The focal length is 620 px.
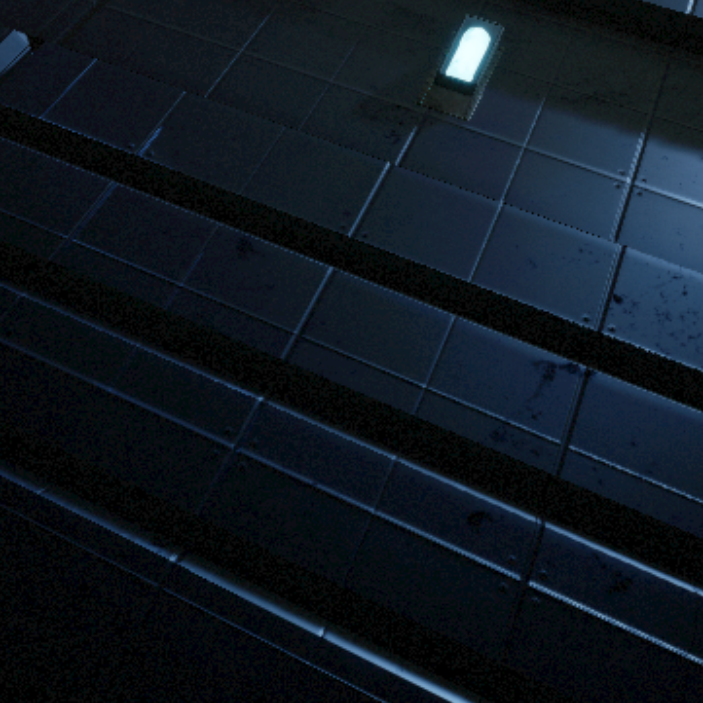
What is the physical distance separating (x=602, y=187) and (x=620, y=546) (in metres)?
2.49

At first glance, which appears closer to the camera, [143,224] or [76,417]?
[76,417]

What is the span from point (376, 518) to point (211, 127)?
9.17 ft

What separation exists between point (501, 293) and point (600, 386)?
747 mm

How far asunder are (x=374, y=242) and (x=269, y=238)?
0.68 metres

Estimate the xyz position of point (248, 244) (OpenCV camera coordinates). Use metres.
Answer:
(-0.63, -0.63, 3.72)

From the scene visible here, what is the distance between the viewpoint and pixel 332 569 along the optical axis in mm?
2833

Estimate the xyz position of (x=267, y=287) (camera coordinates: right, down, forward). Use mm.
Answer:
(-495, -360, 3587)

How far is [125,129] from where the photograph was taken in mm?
4087

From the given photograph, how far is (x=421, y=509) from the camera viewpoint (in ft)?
9.96

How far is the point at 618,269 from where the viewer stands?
3.94 m

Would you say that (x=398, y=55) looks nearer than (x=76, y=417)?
No

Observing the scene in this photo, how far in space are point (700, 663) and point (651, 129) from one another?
369cm

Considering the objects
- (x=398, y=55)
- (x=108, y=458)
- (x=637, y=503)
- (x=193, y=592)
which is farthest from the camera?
(x=398, y=55)

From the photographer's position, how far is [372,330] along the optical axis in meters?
3.52

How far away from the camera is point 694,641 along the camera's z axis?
114 inches

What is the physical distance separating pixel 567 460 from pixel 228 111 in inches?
121

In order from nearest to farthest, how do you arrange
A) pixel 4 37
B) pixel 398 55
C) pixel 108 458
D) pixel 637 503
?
pixel 108 458, pixel 637 503, pixel 4 37, pixel 398 55

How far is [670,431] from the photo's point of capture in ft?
11.2

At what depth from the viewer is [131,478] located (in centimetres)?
293

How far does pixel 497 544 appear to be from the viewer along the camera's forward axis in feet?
9.84

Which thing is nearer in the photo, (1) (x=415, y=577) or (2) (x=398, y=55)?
(1) (x=415, y=577)

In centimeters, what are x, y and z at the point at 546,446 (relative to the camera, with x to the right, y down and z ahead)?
(98, 50, 329)
